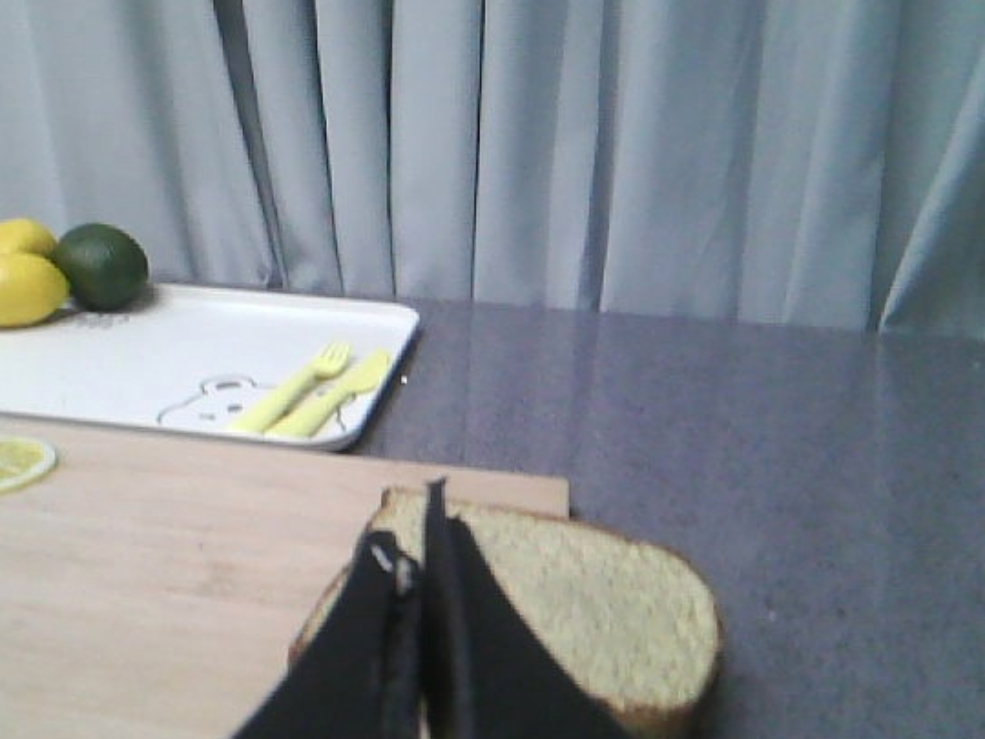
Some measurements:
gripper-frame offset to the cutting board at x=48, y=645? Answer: Left: 13.3 cm, down: 14.6 cm and forward: 17.3 cm
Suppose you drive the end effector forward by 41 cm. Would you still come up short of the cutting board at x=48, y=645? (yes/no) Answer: No
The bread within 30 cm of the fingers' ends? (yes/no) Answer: Yes
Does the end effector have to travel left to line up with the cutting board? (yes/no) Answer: Yes
